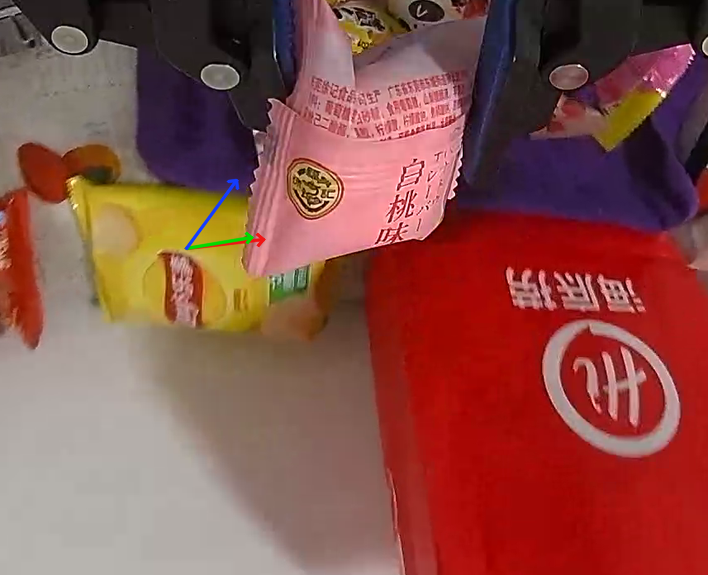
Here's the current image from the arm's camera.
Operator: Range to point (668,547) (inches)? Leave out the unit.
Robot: 6.7
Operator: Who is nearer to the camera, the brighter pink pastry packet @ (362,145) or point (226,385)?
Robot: brighter pink pastry packet @ (362,145)
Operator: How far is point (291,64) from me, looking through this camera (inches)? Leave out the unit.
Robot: 3.3
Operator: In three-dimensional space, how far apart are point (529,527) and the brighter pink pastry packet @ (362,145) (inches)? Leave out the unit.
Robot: 6.5
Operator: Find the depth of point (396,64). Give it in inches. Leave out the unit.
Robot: 3.5
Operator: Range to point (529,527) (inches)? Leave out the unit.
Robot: 7.0
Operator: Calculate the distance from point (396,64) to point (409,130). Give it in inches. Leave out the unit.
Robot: 0.5
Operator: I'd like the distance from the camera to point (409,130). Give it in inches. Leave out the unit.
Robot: 3.5
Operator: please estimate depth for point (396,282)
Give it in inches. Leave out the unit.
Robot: 10.6
